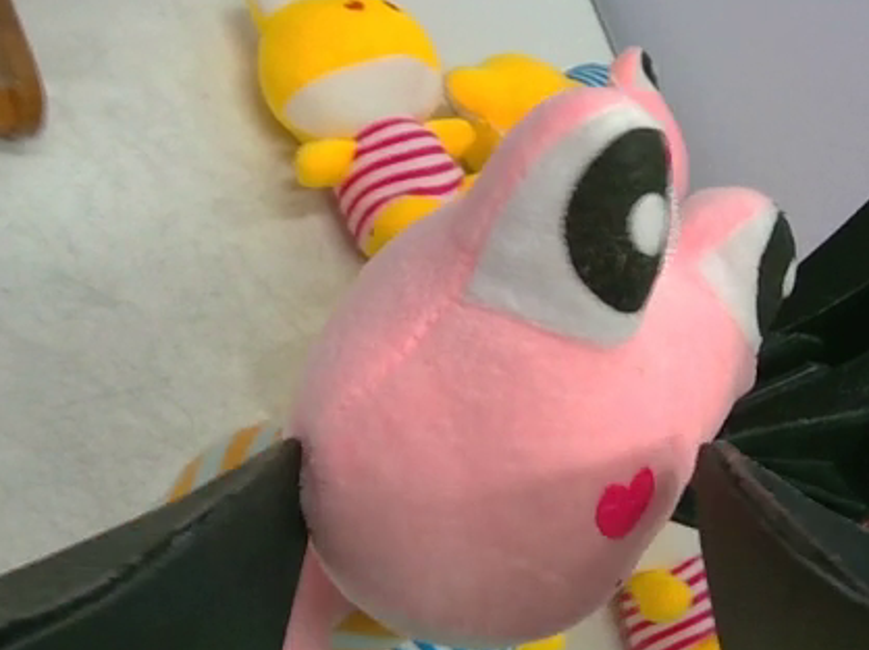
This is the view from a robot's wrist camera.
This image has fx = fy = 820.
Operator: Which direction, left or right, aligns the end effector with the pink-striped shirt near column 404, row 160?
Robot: Left
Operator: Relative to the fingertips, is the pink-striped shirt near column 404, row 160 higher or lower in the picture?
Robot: Higher
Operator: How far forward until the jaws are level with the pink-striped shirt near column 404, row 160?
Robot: 12.6 in
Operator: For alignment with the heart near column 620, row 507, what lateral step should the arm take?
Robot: 0.8 in to the right
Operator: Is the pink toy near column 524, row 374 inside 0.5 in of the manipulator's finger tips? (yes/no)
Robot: No
